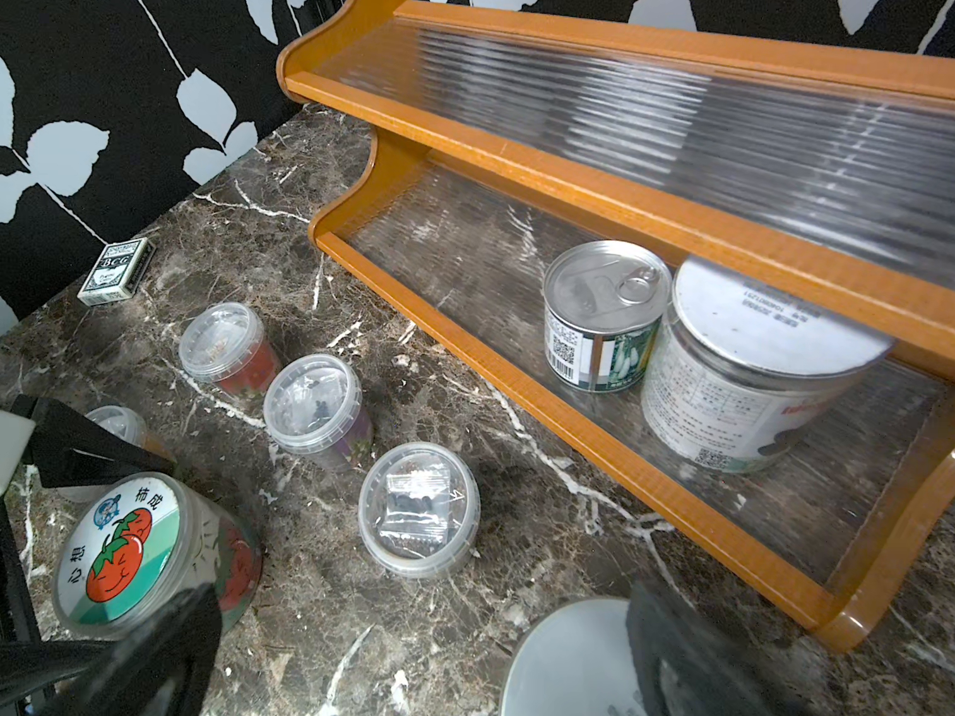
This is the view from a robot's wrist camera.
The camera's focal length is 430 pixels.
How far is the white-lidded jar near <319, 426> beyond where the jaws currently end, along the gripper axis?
~17.5 cm

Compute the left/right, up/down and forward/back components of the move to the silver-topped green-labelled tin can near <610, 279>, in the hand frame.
12.0 cm to the right, 1.1 cm up, 20.1 cm forward

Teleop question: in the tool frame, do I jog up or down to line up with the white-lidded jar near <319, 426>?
down

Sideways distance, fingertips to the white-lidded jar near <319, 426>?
6.8 cm to the left

